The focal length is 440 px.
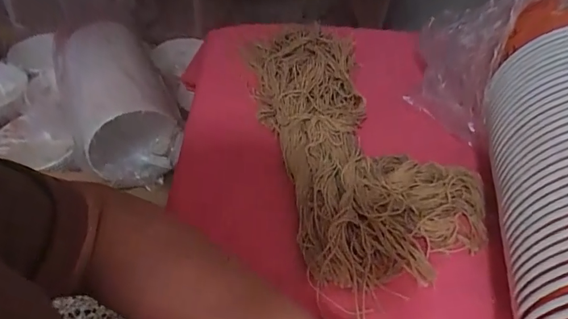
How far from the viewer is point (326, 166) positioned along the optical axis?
1.396ft

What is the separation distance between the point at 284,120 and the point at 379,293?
202 millimetres

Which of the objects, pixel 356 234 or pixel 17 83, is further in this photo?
pixel 17 83

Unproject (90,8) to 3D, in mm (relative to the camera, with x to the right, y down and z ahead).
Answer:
(-427, -333, 959)

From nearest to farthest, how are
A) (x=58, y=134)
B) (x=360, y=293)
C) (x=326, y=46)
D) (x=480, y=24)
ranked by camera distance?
(x=360, y=293) < (x=480, y=24) < (x=326, y=46) < (x=58, y=134)

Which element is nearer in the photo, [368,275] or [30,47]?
[368,275]

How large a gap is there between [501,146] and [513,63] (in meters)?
0.09

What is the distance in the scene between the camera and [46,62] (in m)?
1.00

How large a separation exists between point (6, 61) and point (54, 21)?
6.69 inches

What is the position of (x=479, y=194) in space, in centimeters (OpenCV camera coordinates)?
(19.9, 3.6, 44.3)

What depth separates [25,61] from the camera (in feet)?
3.34

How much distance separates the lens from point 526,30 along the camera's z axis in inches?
18.45

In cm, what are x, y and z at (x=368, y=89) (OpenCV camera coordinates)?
(15.4, -12.6, 79.1)

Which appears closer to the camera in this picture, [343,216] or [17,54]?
[343,216]

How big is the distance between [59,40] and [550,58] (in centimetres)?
97.4

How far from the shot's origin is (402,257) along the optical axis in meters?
0.39

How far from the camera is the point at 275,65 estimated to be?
21.20 inches

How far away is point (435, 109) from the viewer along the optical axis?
579mm

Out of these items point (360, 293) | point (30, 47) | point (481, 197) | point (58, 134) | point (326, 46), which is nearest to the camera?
point (360, 293)

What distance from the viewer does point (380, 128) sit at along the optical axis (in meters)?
0.88

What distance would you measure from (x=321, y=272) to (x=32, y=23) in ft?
3.14

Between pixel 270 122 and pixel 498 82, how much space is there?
0.799 ft

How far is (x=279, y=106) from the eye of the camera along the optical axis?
1.617 ft
